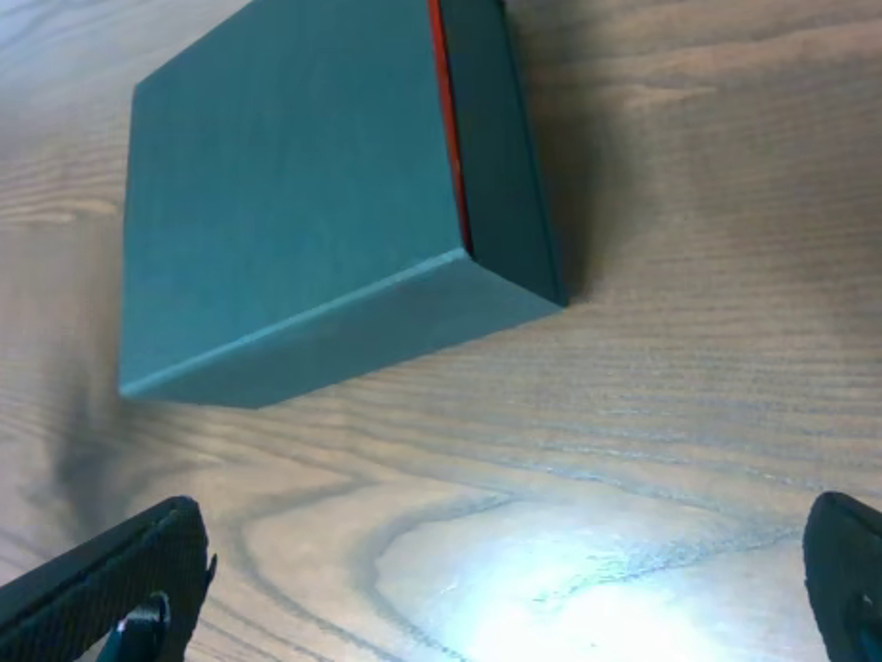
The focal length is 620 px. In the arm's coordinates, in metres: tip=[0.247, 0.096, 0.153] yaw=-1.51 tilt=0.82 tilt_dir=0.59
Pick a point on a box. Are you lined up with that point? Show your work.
Box: pixel (339, 234)
Going straight down, the gripper lands at: (704, 506)
Offset right in the picture ~ -0.108 m
Offset up in the picture ~ 0.099 m
Picture right, in the arm's axes = (cos(yaw), sin(yaw)) = (cos(-1.51), sin(-1.51)) = (0.061, -0.998)
Picture up, in the arm's axes = (-sin(yaw), cos(yaw)) = (0.998, 0.061)
Move = offset right * picture right + offset up * picture up = -0.108 * (0.061, -0.998) + 0.099 * (0.998, 0.061) = (0.092, 0.114) m
New position = tip + move = (0.247, 0.096) + (0.092, 0.114) = (0.339, 0.210) m
Distance to move = sqrt(0.092**2 + 0.114**2) = 0.146 m
Lined up (within 0.02 m)? 0.146 >= 0.02, so no
